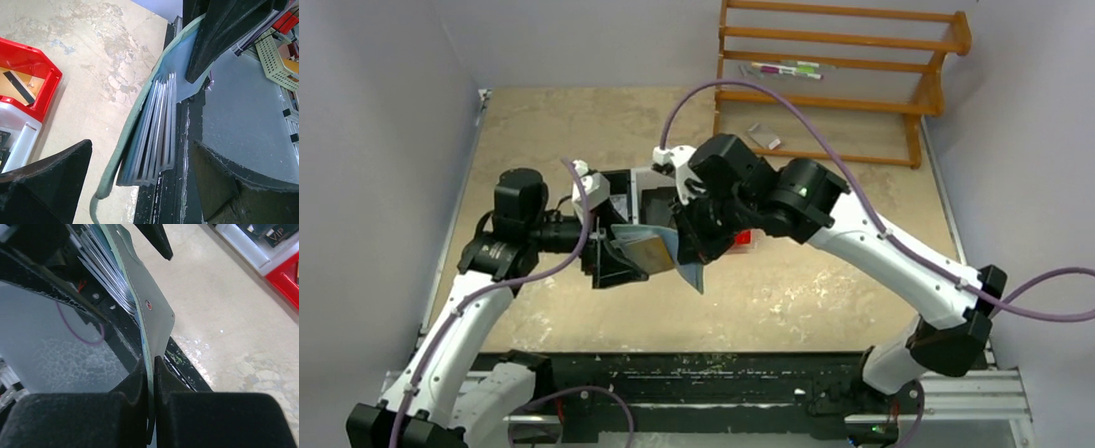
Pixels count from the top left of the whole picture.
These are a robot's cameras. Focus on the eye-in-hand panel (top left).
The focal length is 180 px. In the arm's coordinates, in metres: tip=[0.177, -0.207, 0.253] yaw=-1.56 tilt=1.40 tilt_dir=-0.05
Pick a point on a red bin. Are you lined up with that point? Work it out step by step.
Red bin: at (32, 65)
Going straight down, the gripper lands at: (141, 144)
Gap right in the picture ≈ -0.169 m
Gap up in the picture ≈ 0.213 m
Picture right, in the arm's axes = (cos(yaw), sin(yaw)) = (cos(-1.56), sin(-1.56)) = (0.011, -1.000)
Picture up, in the arm's axes = (-sin(yaw), cos(yaw)) = (1.000, 0.011)
Move = gap right × picture right + gap up × picture up = -0.169 × (0.011, -1.000) + 0.213 × (1.000, 0.011) = (0.211, 0.171) m
Goal = tip + move = (0.177, -0.207) + (0.211, 0.171) = (0.388, -0.036) m
Length of the move = √(0.211² + 0.171²) = 0.272 m
Lined up (within 0.02 m)? 0.272 ≥ 0.02, so no
